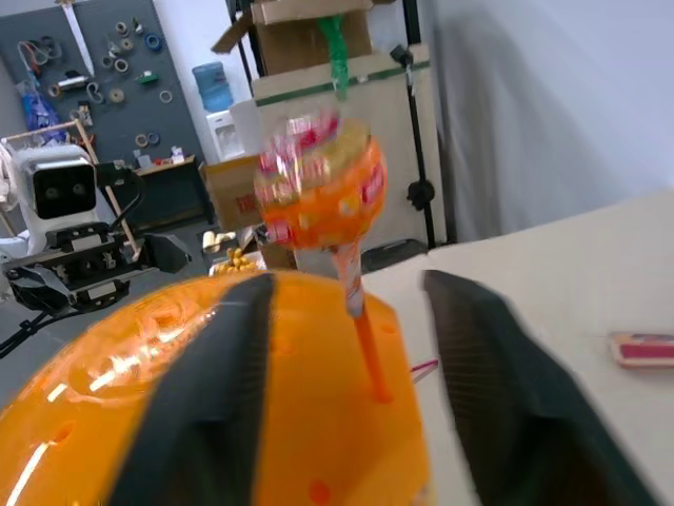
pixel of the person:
Not in frame.
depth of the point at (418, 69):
96cm.
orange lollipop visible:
Yes.
